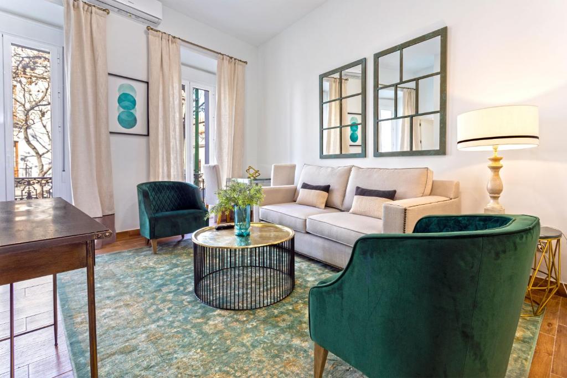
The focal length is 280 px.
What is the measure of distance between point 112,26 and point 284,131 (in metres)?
2.63

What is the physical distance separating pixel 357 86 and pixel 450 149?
135 cm

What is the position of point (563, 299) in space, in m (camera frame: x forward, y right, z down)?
(2.02, 1.99, 0.79)

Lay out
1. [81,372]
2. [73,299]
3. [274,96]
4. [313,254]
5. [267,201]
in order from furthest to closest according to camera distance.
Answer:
[274,96], [267,201], [313,254], [73,299], [81,372]

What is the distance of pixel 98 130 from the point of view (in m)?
3.35

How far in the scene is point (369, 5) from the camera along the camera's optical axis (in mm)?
3270

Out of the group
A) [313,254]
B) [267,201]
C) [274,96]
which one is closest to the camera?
[313,254]

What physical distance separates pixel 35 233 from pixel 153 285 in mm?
1503

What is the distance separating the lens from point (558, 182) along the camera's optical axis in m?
2.08

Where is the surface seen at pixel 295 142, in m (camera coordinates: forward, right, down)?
(4.39, 0.19, -0.72)

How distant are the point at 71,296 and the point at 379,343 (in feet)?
7.13

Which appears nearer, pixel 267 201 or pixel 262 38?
pixel 267 201

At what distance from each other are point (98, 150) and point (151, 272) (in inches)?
70.6

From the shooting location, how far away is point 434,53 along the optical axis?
8.95 ft

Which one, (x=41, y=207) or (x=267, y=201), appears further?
(x=267, y=201)

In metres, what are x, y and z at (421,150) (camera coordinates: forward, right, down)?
(2.86, 1.39, -0.39)

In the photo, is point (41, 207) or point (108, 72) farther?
point (108, 72)

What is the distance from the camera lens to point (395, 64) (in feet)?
9.93

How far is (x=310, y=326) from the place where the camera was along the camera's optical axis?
1137mm

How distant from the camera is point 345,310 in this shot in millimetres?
976

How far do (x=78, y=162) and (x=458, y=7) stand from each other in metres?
4.14

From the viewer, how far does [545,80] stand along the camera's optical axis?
6.90 ft

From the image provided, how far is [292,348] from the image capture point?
1.46 metres
